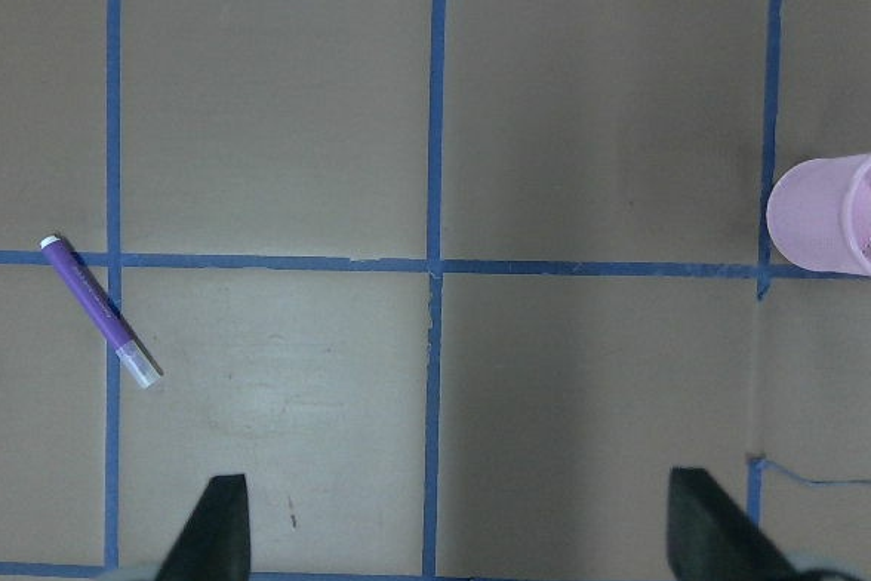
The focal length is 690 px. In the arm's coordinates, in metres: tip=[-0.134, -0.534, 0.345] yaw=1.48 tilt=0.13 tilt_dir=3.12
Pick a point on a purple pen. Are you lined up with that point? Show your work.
Purple pen: at (92, 303)
Where the gripper would land: (426, 323)
Error right in the picture ≈ -0.251 m
Error up in the picture ≈ 0.019 m
Picture right, in the arm's axes = (cos(yaw), sin(yaw)) = (cos(1.48), sin(1.48)) = (0.091, 0.996)
Picture up, in the arm's axes = (-sin(yaw), cos(yaw)) = (-0.996, 0.091)
Move = error right × picture right + error up × picture up = -0.251 × (0.091, 0.996) + 0.019 × (-0.996, 0.091) = (-0.042, -0.248) m
Goal = tip + move = (-0.134, -0.534) + (-0.042, -0.248) = (-0.176, -0.782) m
Length of the move = √((-0.042)² + (-0.248)²) = 0.252 m
Lined up (within 0.02 m)? 0.252 ≥ 0.02, so no
